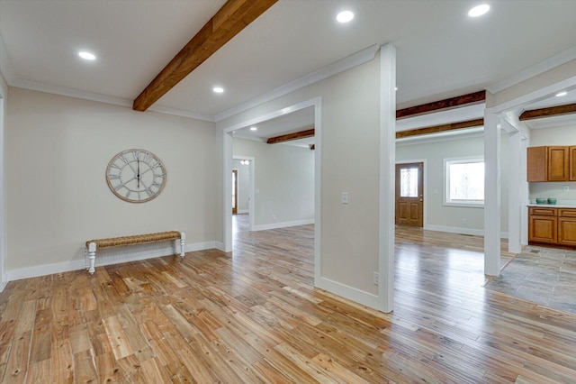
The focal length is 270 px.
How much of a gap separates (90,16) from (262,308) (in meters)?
3.08

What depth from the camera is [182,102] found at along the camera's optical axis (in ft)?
15.0

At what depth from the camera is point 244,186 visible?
1333cm

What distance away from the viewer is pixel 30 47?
9.17 feet

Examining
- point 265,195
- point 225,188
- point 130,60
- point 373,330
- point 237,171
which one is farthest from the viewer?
point 237,171

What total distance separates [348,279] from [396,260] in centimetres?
200

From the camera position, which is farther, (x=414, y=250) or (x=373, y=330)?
(x=414, y=250)

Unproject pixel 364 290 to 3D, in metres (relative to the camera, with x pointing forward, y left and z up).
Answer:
(2.88, -0.82, -1.05)

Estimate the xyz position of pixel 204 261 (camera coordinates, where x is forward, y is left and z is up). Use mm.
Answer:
(4562, 1402, -1174)

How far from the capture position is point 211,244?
559cm

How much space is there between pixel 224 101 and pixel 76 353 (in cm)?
371

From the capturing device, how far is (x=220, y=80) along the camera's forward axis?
3.61 metres

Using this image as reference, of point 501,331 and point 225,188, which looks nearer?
point 501,331

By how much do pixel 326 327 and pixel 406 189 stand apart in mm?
7233

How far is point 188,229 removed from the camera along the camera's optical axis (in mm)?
5309

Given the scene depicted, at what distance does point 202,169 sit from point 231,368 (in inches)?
164

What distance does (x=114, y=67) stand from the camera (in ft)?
10.7

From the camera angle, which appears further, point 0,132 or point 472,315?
point 0,132

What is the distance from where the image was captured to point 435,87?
3852 millimetres

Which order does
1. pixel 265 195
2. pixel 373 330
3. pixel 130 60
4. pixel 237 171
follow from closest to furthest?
pixel 373 330 < pixel 130 60 < pixel 265 195 < pixel 237 171

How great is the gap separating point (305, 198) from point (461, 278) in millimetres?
5788

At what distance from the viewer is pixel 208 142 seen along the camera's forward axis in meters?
5.54

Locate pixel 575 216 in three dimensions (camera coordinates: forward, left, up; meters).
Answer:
(5.37, -5.69, -0.49)
